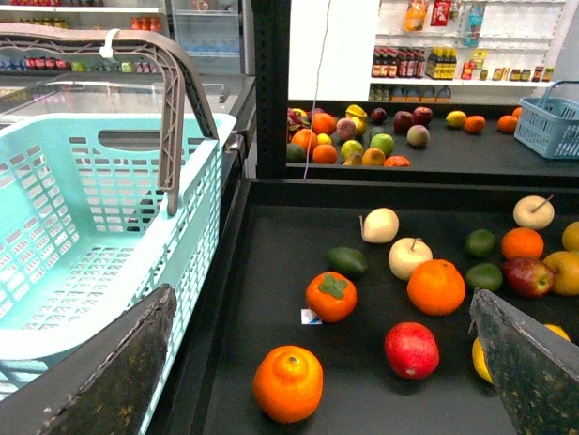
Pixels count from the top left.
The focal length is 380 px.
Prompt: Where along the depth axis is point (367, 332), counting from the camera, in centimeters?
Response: 62.6 centimeters

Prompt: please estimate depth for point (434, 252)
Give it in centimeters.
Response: 82.7 centimeters

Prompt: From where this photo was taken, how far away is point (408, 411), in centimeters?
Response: 50.9 centimeters

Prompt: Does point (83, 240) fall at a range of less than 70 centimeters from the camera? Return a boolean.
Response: true

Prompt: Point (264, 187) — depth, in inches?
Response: 37.5 inches

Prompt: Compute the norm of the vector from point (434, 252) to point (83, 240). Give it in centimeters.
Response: 68.6 centimeters

